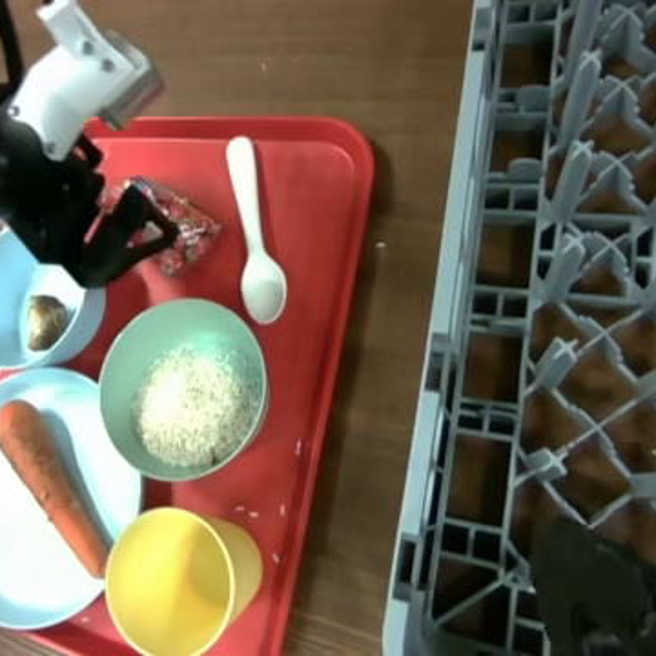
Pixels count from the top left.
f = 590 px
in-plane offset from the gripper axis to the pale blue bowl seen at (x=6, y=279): 19.7 cm to the left; 8.9 cm down.
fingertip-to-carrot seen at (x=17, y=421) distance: 37.5 cm.
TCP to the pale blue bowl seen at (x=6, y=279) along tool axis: 36.7 cm.
